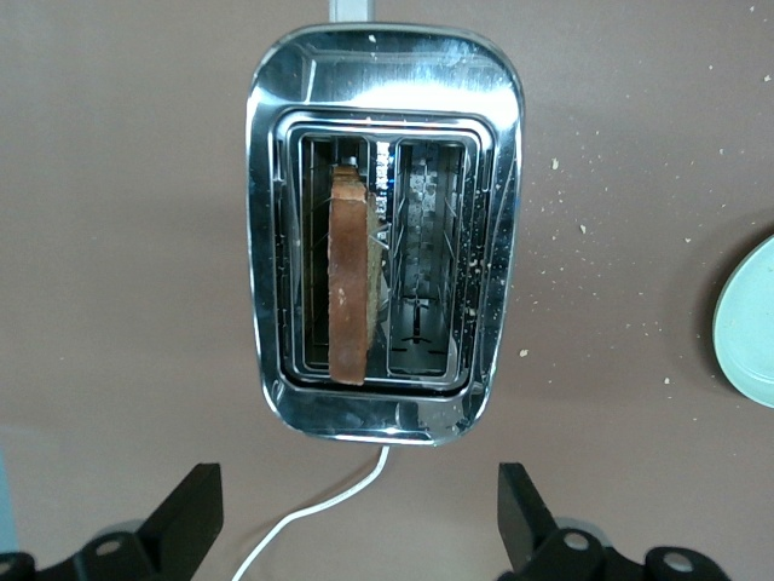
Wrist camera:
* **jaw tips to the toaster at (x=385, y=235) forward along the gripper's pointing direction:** 0.106 m
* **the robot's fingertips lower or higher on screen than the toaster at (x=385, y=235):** lower
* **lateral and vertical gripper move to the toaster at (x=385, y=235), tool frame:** right 0.007 m; up 0.087 m
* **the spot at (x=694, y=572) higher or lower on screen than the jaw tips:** lower
